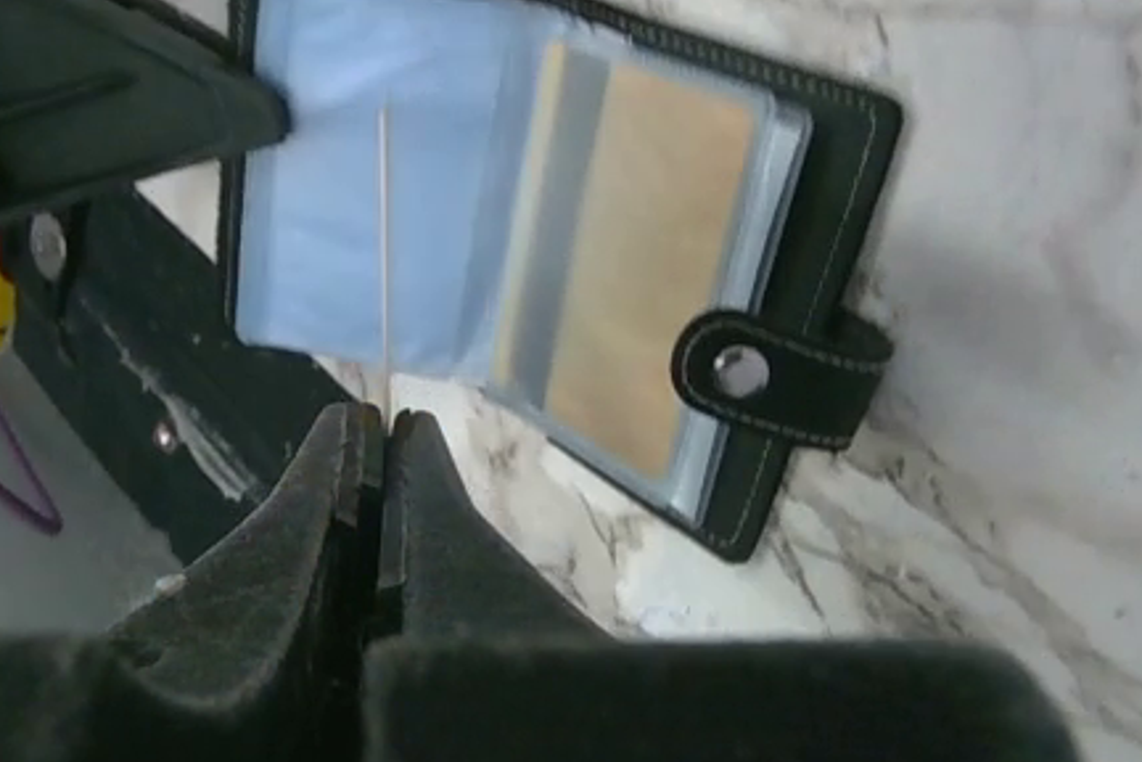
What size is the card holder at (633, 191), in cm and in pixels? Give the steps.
Real size ≈ 14.3 cm
Opposite edges: (269, 148), (889, 353)
Size in the image = √((889 − 269)² + (353 − 148)²) = 653 px
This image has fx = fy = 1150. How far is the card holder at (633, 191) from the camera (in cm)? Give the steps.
Distance from the camera = focal length × real size / size in the image = 1150 × 14.3 / 653 = 25.2 cm
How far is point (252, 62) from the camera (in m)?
0.266
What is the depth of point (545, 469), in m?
0.288
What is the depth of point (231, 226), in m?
0.282
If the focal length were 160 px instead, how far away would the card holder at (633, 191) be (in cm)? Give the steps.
Distance from the camera = focal length × real size / size in the image = 160 × 14.3 / 653 = 3.5 cm
